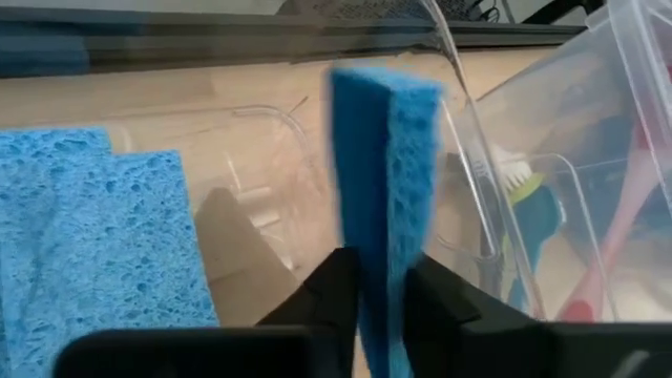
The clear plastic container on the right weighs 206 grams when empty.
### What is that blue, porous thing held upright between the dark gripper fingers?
A blue sponge

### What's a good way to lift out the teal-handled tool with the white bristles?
Grasp it by the handle rather than the bristles and lift it clear of the container walls.

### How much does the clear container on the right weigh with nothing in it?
It weighs 206 grams when empty.

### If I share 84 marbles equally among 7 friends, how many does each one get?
Each friend gets 12 marbles.

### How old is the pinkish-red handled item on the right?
I can't tell its age from the photo.

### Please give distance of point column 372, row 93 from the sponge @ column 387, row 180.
~2.2cm.

